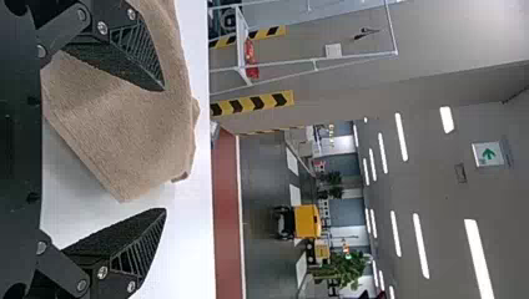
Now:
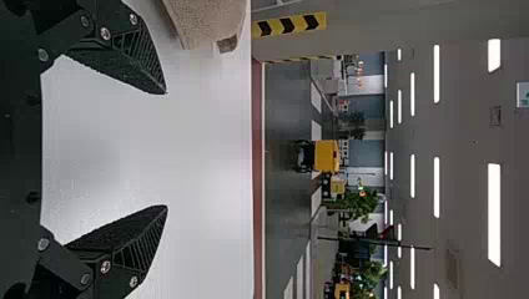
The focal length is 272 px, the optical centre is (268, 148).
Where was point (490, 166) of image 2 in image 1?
[467, 222]
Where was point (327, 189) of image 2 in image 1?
[312, 255]
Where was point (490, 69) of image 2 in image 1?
[447, 130]
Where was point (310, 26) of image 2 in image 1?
[278, 103]
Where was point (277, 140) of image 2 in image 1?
[256, 209]
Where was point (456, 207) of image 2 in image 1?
[443, 266]
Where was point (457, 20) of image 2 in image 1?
[410, 94]
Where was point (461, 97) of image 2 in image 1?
[427, 155]
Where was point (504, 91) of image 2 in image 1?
[463, 150]
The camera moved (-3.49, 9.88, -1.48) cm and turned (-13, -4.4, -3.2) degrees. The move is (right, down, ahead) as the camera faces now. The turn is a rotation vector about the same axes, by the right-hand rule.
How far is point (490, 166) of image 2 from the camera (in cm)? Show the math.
Match in image 1: (467, 222)
Lens distortion: small
Without the rotation = (467, 222) rotated by (13, 4.4, 3.2) degrees = (489, 173)
Shift in y = 173 - 166 = 7 px, too small to triangulate
Depth by eye: about 341.4 cm
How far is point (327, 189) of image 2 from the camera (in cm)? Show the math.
Match in image 1: (312, 255)
Lens distortion: small
Without the rotation = (312, 255) rotated by (13, 4.4, 3.2) degrees = (326, 192)
Shift in y = 192 - 189 = 3 px, too small to triangulate
Depth by eye: about 879.6 cm
